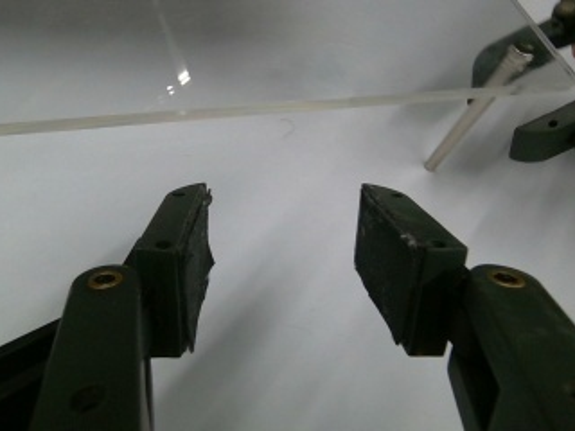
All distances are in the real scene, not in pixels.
As the crow flies, the point at [117, 70] to the point at [340, 381] is 6.2 inches.
In camera coordinates, the point at [11, 237] has a depth of 4.7 inches.
The distance between the lens and the point at [117, 70] is 6.6 inches.
